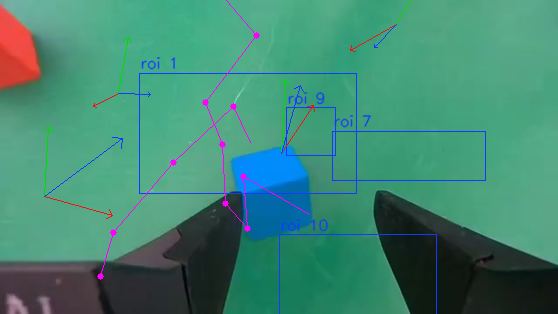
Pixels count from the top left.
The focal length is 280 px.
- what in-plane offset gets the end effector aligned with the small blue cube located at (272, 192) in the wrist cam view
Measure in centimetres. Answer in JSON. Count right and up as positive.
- {"right_cm": -1.4, "up_cm": 0.4}
